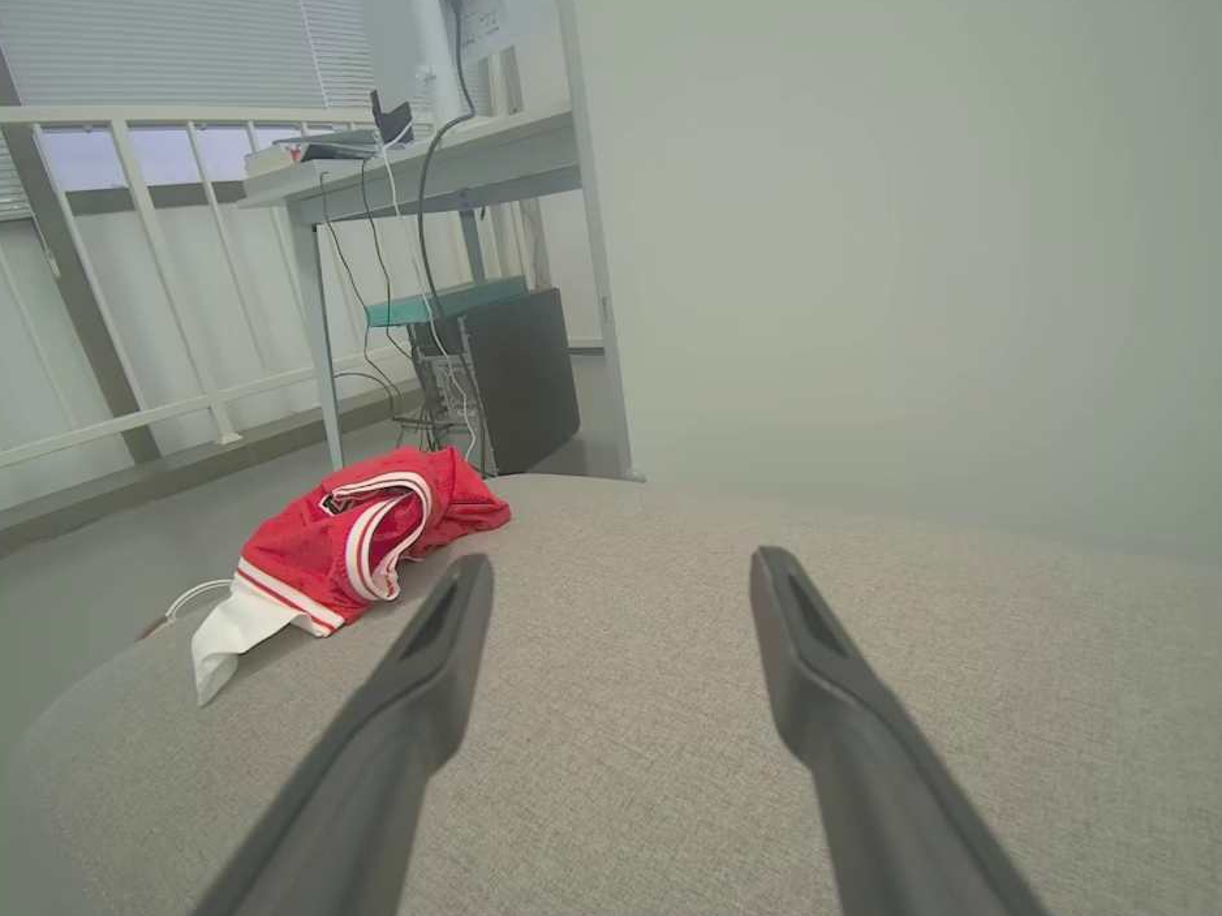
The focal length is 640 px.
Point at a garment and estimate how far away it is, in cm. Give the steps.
Pixel: (396, 504)
Opposite edges: (192, 652), (467, 464)
Apparent size = √((467 - 192)² + (652 - 464)²) = 333 px
Physical size ≈ 23.0 cm
Depth = focal length × physical size / apparent size = 640 × 23.0 / 333 = 44.2 cm
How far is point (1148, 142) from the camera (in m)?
0.514
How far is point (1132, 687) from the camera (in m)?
0.275
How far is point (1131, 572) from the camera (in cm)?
36.6
